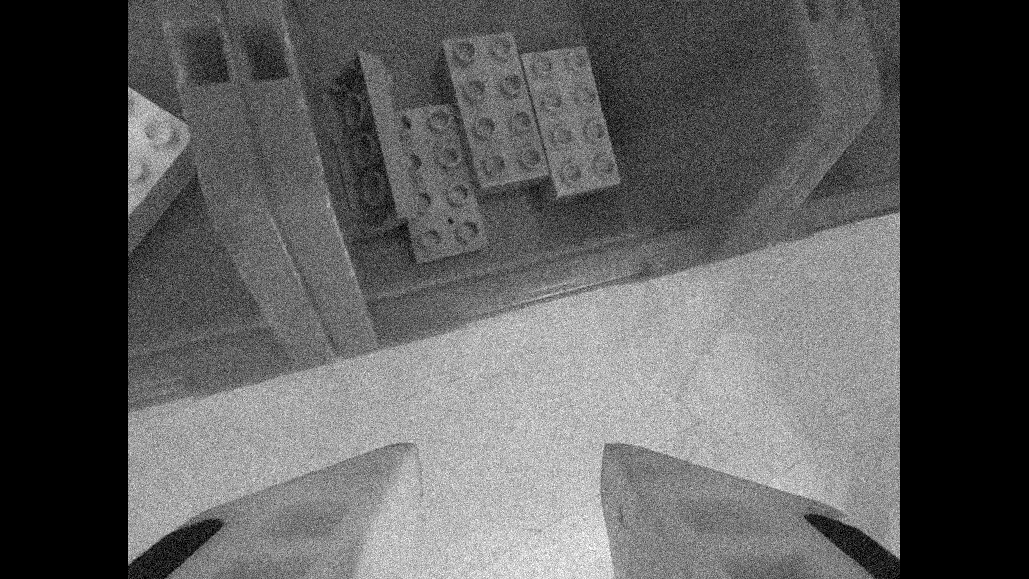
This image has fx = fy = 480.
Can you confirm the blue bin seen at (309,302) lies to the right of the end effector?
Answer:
No.
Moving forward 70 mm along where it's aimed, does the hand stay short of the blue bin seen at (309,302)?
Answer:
No.
